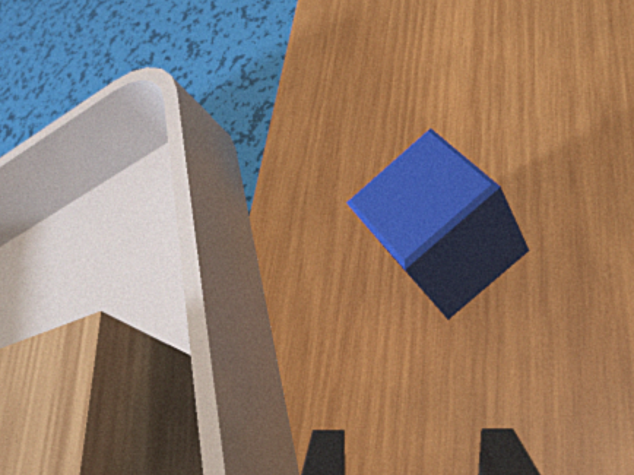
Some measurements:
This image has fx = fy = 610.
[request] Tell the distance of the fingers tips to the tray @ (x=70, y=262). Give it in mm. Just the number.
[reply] 174
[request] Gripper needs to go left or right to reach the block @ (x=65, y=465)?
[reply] left
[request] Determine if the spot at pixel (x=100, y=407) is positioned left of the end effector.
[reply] yep
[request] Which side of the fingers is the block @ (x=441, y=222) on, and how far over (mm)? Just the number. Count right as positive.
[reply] 8
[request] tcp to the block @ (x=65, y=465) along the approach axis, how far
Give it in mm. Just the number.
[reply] 8
